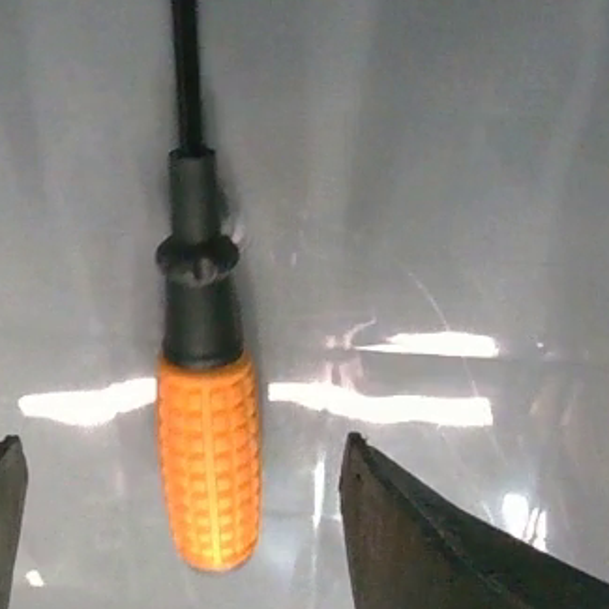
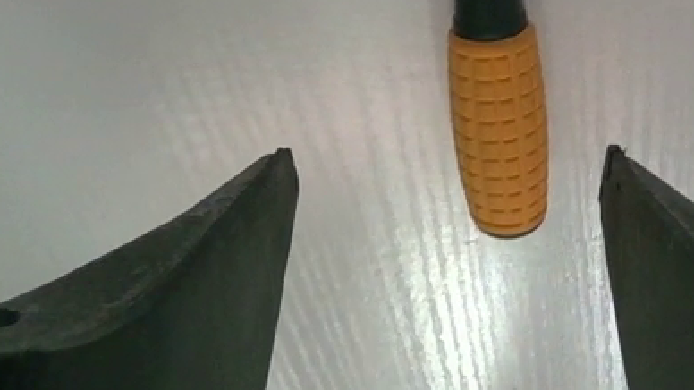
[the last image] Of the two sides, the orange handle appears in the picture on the right.
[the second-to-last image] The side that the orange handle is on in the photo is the left.
